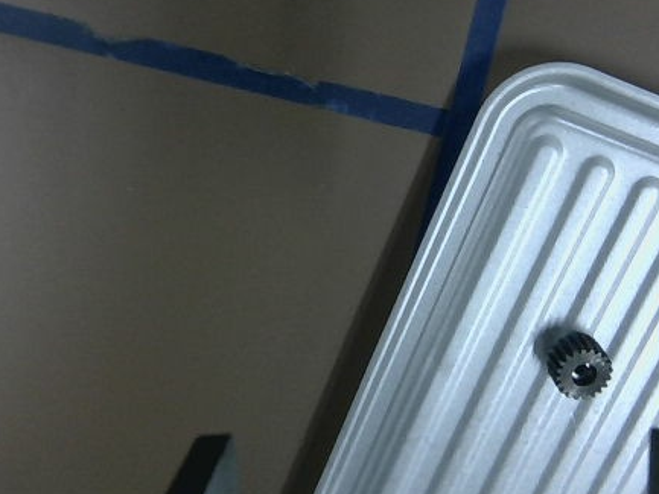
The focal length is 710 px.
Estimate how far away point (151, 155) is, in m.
0.249
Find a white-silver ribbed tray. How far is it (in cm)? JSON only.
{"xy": [606, 210], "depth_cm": 25.0}
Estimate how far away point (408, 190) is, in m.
0.251
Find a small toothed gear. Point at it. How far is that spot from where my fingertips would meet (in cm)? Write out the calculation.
Where the fingertips would meet: pixel (437, 450), depth ≈ 16.0 cm
Small toothed gear: pixel (580, 367), depth ≈ 25.7 cm
Forward = object depth - fingertip depth = 25.7 - 16.0 = 9.7 cm
Right of the fingertips ≈ 5.9 cm
Down from the fingertips ≈ 0.4 cm
Total distance = √(forward² + right² + down²) = √(9.7² + 5.9² + 0.4²) = 11.4 cm
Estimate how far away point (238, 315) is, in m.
0.263
